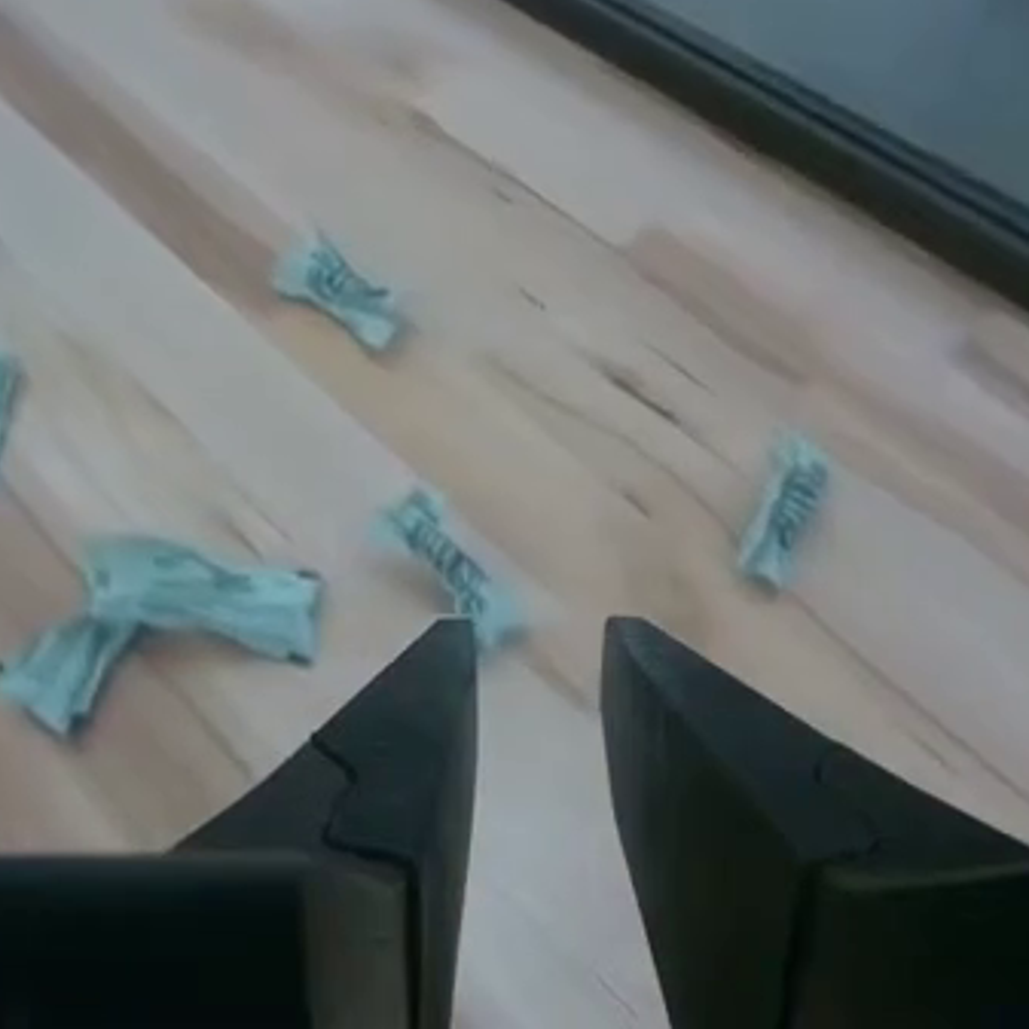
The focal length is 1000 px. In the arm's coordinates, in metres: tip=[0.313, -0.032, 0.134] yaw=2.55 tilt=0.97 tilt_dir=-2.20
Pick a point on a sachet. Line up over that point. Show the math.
Sachet: at (450, 560)
Going straight down, the gripper lands at: (457, 939)
Offset right in the image ≈ -0.003 m
Offset up in the image ≈ 0.094 m
Image right, in the arm's axes = (cos(yaw), sin(yaw)) = (cos(2.55), sin(2.55)) = (-0.830, 0.558)
Image up, in the arm's axes = (-sin(yaw), cos(yaw)) = (-0.558, -0.830)
Move = offset right × image right + offset up × image up = -0.003 × (-0.830, 0.558) + 0.094 × (-0.558, -0.830) = (-0.050, -0.080) m
Goal = tip + move = (0.313, -0.032) + (-0.050, -0.080) = (0.263, -0.112) m
Length of the move = √((-0.050)² + (-0.080)²) = 0.094 m
Lined up before moving (within 0.02 m)? 0.094 ≥ 0.02, so no
